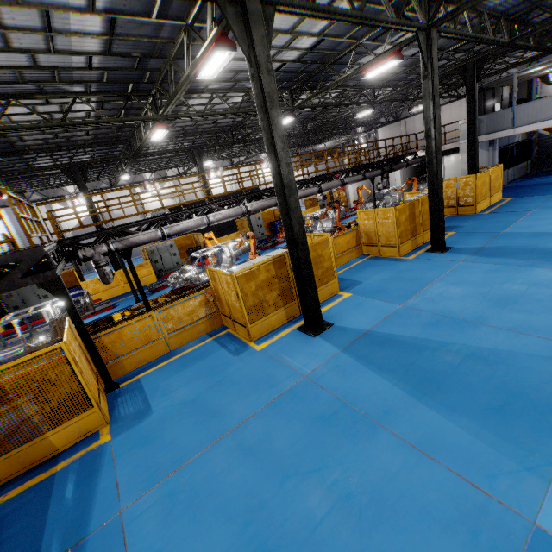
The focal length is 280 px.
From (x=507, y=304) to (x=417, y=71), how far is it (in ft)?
54.7

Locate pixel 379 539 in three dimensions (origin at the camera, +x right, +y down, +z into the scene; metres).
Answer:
(1.26, 3.20, 3.35)

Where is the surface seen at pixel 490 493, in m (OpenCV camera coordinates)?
(2.74, 2.78, 3.53)

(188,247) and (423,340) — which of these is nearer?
(423,340)

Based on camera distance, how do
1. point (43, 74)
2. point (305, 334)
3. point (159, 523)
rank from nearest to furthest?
point (159, 523)
point (305, 334)
point (43, 74)

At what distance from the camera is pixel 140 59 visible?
9.13m

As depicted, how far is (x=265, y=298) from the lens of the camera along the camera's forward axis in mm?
8523

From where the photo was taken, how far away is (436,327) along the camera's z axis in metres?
7.01

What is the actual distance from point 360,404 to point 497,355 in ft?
9.97

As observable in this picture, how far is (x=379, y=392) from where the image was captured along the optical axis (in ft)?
18.0

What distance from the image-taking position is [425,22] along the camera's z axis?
9.54m

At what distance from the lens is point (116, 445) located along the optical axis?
5754 mm

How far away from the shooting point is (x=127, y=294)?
17391 millimetres

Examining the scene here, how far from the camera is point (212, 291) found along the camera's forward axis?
9609mm

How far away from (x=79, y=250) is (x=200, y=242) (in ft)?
37.8

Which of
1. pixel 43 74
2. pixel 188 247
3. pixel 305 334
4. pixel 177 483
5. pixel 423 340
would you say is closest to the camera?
pixel 177 483

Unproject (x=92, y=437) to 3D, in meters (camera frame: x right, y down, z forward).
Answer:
(-4.07, 3.59, 6.13)

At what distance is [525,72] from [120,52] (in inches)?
861

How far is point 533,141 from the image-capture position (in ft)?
81.0

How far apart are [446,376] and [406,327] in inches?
76.8

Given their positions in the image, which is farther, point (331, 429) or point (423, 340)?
point (423, 340)

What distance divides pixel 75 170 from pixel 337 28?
15783 millimetres

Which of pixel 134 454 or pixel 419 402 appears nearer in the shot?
pixel 419 402
